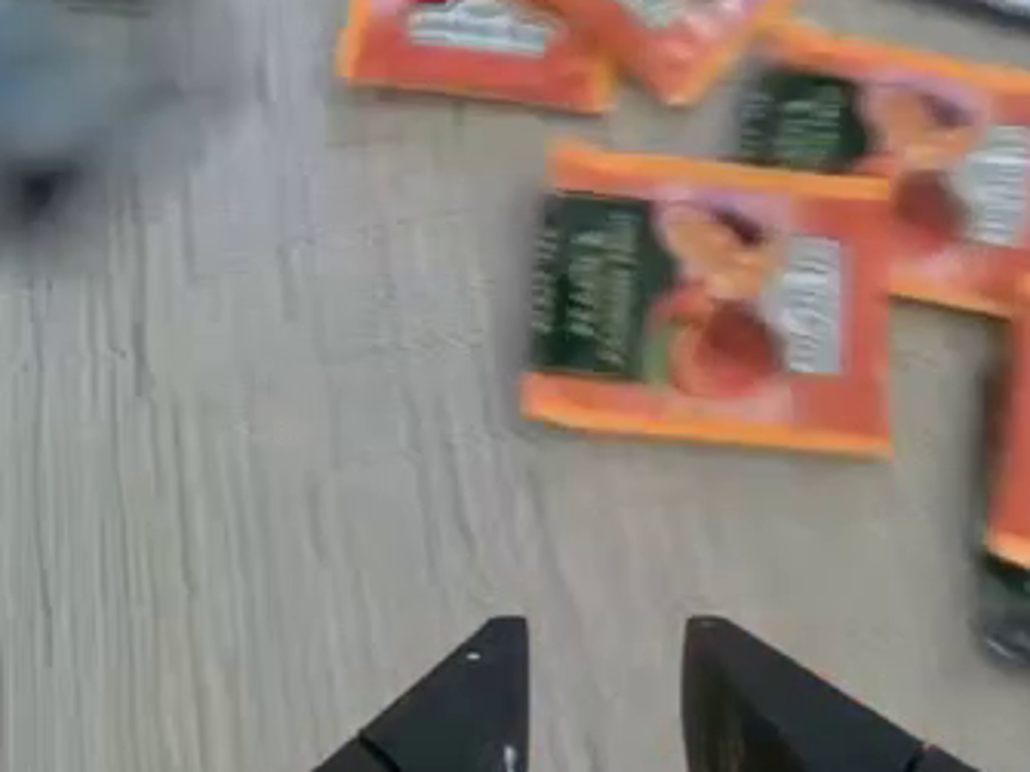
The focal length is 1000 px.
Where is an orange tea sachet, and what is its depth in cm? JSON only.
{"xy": [711, 309], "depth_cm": 20.4}
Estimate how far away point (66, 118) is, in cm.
22.4
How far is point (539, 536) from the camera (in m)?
0.191
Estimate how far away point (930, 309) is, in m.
0.210
